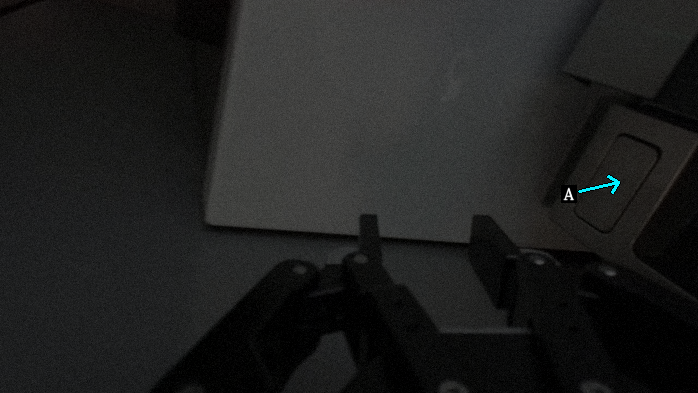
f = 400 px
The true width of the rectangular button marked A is 2.9cm.
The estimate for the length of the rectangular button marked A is 6.4cm.
